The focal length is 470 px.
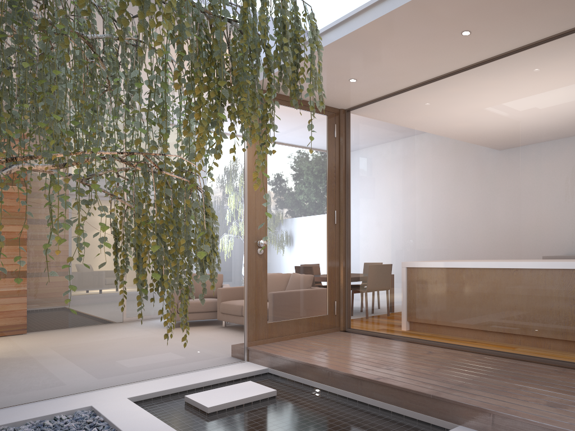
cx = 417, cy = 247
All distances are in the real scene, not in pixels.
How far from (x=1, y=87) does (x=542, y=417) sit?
9.46ft

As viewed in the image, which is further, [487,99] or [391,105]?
[391,105]

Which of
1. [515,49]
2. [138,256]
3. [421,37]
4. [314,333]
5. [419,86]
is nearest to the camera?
[138,256]

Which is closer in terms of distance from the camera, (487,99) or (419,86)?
(487,99)

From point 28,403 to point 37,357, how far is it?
0.32 m

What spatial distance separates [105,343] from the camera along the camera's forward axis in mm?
3611

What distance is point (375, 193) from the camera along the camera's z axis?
492 cm

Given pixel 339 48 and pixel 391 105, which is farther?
pixel 391 105

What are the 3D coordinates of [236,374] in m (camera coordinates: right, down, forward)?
(-1.52, 1.07, 3.96)

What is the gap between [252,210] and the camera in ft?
14.7

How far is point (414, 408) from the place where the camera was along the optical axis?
2948 mm

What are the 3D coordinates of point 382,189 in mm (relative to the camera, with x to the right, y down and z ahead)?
(-399, -595, 4842)

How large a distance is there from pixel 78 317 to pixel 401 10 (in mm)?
3172

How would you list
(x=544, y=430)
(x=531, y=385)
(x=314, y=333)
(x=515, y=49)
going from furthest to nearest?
1. (x=314, y=333)
2. (x=515, y=49)
3. (x=531, y=385)
4. (x=544, y=430)

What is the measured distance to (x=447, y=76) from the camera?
4.25m

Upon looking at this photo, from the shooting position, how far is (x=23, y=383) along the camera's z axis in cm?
326

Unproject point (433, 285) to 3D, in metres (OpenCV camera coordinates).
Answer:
(0.12, 0.35, 4.36)

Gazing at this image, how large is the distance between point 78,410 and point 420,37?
3499mm

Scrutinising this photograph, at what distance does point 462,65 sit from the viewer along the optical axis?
4.09 m

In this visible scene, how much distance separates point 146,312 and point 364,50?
2713 mm

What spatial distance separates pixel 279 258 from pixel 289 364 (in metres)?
1.19

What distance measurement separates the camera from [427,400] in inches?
113

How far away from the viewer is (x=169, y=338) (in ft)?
13.0
